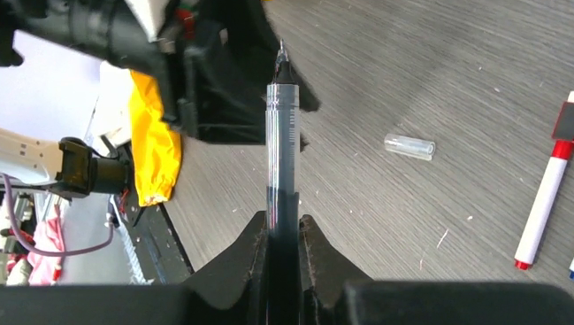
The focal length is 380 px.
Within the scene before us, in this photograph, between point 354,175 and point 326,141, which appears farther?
point 326,141

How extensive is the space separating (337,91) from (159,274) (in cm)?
39.1

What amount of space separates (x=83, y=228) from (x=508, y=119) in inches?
34.38

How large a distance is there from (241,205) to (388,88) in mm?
222

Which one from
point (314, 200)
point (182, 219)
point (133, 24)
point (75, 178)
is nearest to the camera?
point (133, 24)

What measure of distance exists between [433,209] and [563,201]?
0.269ft

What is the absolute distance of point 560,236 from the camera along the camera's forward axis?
0.225m

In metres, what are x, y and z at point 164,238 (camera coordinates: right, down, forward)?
(-0.188, 0.116, 0.582)

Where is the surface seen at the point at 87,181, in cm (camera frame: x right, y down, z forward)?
(-32.8, 3.2, 62.7)

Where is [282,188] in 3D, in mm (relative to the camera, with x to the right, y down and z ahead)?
(-1, 7, 110)

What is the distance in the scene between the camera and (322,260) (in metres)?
0.095

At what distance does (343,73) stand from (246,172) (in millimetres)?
167

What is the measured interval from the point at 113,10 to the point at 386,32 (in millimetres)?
224

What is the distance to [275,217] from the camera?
0.111 m

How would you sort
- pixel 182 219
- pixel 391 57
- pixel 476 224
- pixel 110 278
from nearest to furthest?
pixel 476 224, pixel 391 57, pixel 182 219, pixel 110 278

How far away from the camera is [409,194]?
11.84 inches

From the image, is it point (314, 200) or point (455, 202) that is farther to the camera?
point (314, 200)

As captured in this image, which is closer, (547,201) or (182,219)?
(547,201)

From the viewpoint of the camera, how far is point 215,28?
0.661ft

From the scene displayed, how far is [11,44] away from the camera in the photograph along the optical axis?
246 mm

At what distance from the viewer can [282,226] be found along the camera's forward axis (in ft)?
0.364

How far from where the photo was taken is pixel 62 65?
82.9 centimetres

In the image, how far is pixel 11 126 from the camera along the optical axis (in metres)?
0.841
